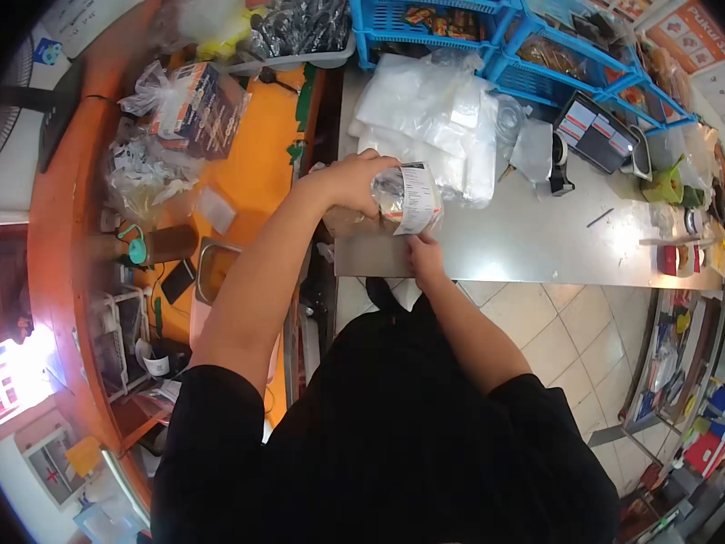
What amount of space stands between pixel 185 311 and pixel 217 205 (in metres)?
0.34

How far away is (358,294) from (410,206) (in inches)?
43.20

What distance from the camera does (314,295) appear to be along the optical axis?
4.841 ft

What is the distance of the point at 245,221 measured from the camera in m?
0.66

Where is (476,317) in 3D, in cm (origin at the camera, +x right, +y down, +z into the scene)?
(19.7, 7.8, 44.9)

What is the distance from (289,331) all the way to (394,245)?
0.35 meters

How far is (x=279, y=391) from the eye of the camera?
2.257 feet

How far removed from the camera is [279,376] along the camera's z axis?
0.68 meters

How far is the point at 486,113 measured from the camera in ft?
1.78

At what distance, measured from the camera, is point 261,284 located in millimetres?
314

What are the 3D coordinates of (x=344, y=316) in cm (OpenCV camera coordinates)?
(-10.2, 24.4, 152.9)

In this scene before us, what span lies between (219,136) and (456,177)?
0.59m

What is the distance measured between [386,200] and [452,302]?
0.702 ft

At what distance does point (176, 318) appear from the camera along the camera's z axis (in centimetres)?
73.6

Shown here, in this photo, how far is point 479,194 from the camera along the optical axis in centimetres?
58.4

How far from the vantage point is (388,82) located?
503mm

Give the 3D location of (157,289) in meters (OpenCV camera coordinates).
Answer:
(-0.686, 0.049, 0.746)
